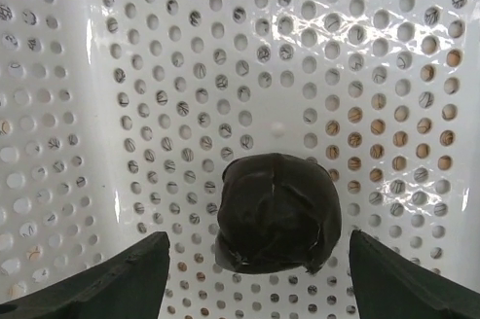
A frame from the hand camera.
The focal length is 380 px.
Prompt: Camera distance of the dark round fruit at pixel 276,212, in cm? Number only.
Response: 14.9

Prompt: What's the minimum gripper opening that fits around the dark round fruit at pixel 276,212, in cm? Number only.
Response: 5.3

